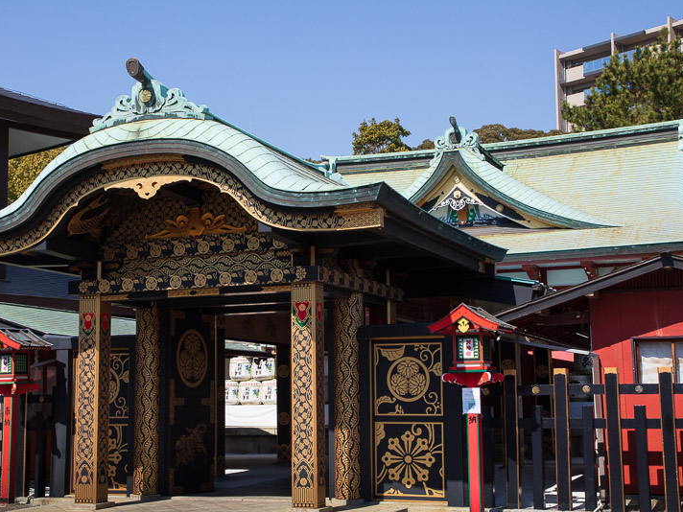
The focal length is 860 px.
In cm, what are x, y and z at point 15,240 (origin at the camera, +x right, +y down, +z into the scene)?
(-434, -21, 1134)

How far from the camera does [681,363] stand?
36.1 ft

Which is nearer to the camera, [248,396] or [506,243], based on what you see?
[506,243]

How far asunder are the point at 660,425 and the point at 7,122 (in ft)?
55.1

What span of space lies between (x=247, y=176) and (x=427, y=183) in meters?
9.21

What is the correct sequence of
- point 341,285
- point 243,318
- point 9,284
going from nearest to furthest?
point 341,285 → point 243,318 → point 9,284

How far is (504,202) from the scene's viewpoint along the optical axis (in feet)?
59.3

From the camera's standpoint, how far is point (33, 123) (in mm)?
20635

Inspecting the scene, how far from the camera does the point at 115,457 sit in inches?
477

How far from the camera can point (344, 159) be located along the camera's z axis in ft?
79.8

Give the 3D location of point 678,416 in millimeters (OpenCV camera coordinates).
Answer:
(4308, 2056, 11068)

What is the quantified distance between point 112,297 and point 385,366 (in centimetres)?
391

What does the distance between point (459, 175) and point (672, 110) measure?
2541cm

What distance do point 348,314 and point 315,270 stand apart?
1.16 meters

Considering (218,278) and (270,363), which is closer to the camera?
(218,278)

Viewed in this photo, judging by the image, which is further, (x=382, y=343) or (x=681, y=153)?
(x=681, y=153)

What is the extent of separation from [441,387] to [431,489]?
126 centimetres

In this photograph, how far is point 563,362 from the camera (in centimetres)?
1853

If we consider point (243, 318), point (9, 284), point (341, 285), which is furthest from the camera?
point (9, 284)

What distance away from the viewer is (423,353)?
430 inches

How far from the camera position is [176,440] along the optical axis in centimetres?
1219

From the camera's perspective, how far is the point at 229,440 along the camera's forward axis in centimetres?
2202

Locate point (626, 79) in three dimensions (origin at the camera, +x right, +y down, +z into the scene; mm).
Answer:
(13440, -8335, 41038)
